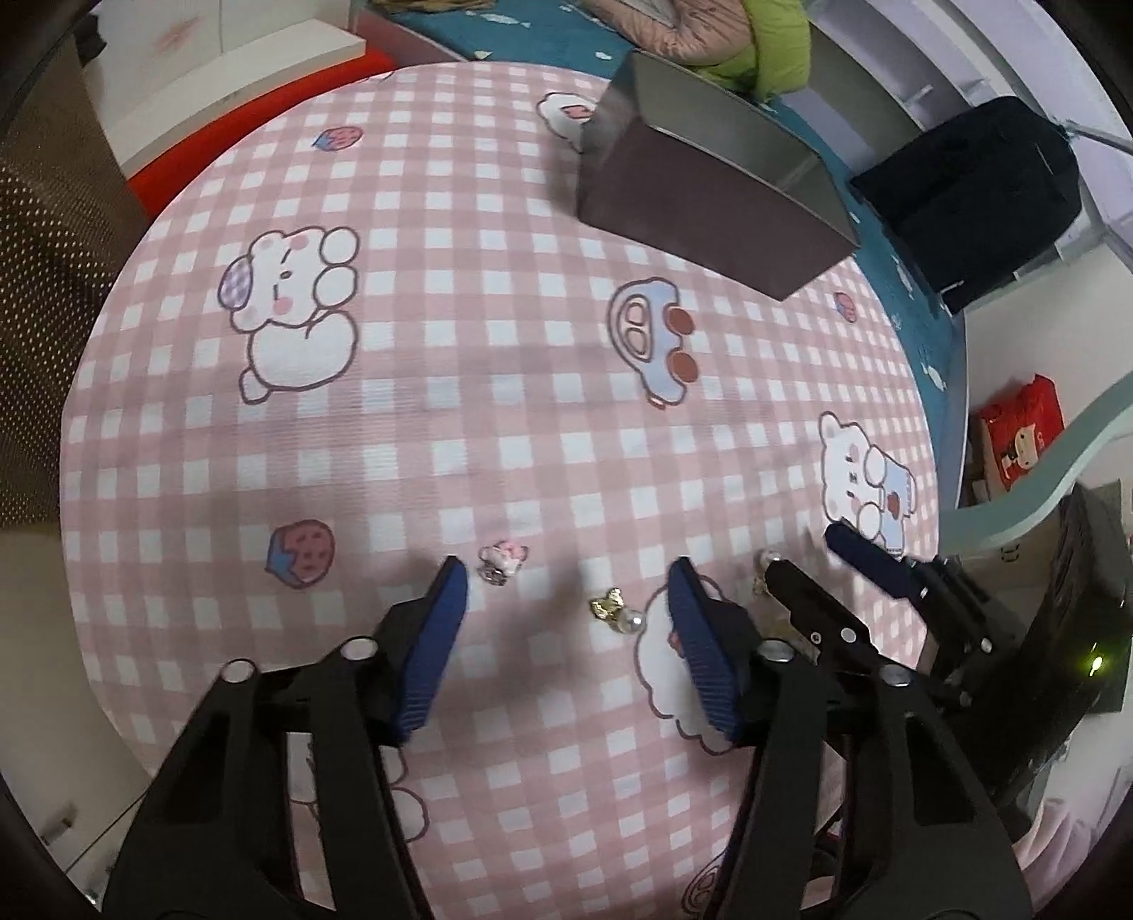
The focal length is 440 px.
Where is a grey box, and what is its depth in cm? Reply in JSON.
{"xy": [709, 177], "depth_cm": 15.3}
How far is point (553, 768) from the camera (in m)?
0.133
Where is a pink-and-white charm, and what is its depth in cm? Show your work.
Position in the image: (501, 558)
Endpoints: (492, 584), (507, 541)
Size in the image = √((507 - 492)² + (584 - 541)²) = 46 px
Physical size ≈ 1.6 cm
Depth = focal length · physical size / size in the image = 440 · 1.6 / 46 = 15.3 cm
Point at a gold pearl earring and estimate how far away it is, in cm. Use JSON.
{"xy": [615, 611], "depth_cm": 15.5}
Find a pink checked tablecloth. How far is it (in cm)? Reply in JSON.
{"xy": [496, 397], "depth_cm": 15.8}
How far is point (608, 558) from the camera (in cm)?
15.9
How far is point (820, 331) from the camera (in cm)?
24.4
